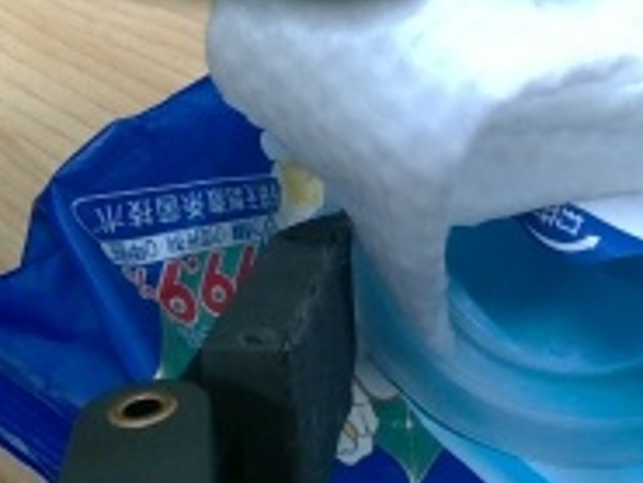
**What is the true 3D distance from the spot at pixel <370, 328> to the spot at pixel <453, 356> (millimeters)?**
Best guess: 11 mm.

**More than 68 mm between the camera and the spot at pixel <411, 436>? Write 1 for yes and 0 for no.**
1

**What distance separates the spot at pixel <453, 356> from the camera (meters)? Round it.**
Somewhere near 0.10 m.

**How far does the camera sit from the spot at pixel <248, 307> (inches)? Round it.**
It's roughly 3 in from the lens.

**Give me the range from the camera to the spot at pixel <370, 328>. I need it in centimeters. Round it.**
That's 10 cm.

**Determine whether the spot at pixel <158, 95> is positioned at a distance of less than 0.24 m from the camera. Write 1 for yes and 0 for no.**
1

